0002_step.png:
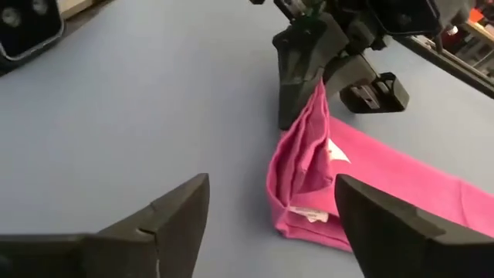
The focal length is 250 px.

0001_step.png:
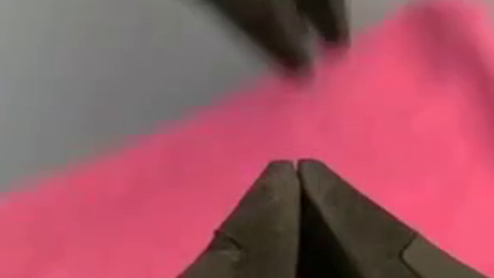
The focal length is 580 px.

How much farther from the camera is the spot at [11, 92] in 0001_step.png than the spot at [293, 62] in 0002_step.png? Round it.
4 cm.

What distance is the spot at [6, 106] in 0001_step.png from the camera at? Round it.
23 cm.

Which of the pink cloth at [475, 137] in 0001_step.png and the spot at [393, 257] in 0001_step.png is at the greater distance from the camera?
The pink cloth at [475, 137] in 0001_step.png.

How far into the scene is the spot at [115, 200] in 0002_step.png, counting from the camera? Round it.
12 cm.

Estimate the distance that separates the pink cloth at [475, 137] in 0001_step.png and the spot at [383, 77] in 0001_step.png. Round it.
4 cm.

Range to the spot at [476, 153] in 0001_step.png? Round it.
22 cm.

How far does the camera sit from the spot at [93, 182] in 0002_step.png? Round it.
12 cm.

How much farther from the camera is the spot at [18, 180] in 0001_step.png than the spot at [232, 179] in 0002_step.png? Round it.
5 cm.

